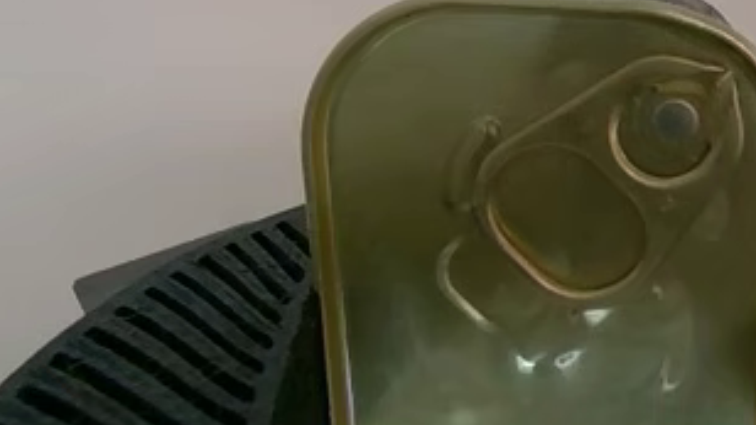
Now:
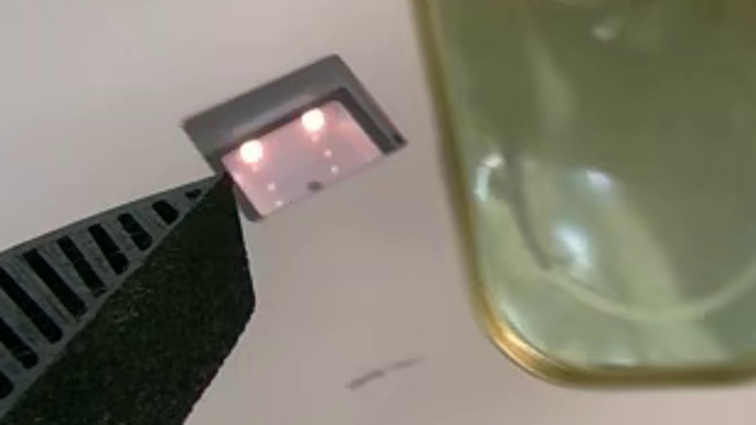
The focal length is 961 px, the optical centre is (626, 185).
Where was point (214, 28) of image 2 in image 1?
[125, 177]
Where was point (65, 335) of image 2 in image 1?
on the gripper
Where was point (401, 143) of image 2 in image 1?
hidden
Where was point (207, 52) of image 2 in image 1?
[113, 203]
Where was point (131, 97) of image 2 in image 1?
[20, 244]
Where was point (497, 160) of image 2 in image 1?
out of view
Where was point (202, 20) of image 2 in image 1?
[113, 167]
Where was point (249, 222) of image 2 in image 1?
hidden
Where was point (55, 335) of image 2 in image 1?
on the gripper
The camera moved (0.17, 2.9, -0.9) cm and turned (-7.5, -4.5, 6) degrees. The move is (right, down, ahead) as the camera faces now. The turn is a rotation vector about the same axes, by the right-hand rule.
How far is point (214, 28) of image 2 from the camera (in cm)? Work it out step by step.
Match in image 1: (125, 177)
Lens distortion: small
With the camera's turn undone = (125, 177) rotated by (7.5, 4.5, -6) degrees = (210, 100)
Shift in y = 100 - 28 = 72 px
Pixels from centre = 100 - 185 = -85 px
Depth = (focal length × move down - pixels from centre × move ahead) / shift = (961 × 2.9 - (-85) × (-0.9)) / 72 = (2786.9 - 76.5) / 72 = 2710.4 / 72 = 37.6 cm
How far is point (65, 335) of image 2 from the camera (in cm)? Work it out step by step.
Match in image 1: it moves with the camera, so can't triangulate
Depth ≈ 9.1 cm
